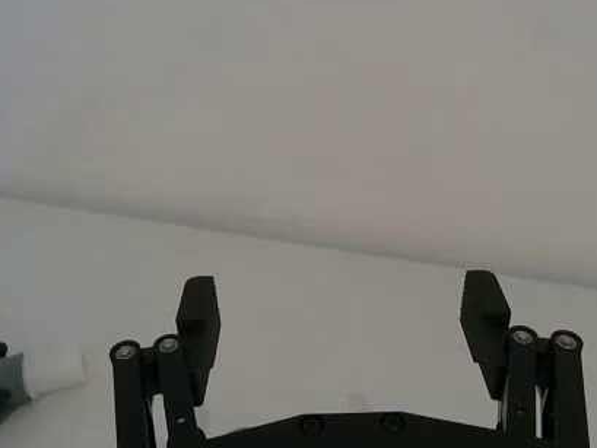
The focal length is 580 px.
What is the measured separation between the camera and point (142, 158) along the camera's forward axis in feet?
1.509

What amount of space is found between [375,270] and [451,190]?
8.2 cm

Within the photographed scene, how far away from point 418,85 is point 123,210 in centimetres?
26.3

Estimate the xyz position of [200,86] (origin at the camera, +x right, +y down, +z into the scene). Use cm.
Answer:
(-7.1, -10.0, 42.0)

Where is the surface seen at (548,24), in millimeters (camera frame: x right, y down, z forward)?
(154, -124, 347)

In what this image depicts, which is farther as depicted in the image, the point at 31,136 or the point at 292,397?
the point at 31,136

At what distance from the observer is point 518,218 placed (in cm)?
41.7

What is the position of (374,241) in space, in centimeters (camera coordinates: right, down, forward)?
(6.1, 1.4, 45.5)

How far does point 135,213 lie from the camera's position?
487mm

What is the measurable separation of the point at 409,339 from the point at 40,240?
0.281 m

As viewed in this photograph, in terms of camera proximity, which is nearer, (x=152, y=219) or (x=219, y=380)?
(x=219, y=380)

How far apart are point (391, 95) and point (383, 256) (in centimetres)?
13.2

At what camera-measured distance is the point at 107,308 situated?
0.376 m

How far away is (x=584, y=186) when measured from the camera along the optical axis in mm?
395

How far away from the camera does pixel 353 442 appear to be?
110 millimetres

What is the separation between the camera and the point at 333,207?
44.9 centimetres

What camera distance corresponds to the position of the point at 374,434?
11.2cm

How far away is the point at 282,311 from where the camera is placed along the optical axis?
0.383m

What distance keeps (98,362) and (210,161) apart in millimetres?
180

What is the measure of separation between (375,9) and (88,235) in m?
0.269
